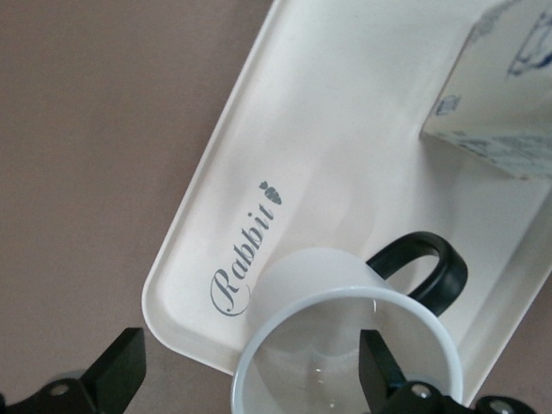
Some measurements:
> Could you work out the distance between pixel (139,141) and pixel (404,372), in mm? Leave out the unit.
197
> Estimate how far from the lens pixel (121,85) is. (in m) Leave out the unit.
0.212
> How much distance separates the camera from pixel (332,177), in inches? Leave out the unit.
8.7
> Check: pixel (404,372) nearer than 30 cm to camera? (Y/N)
Y
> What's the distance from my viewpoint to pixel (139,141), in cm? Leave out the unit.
21.7
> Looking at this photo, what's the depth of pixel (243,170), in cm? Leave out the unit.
21.8
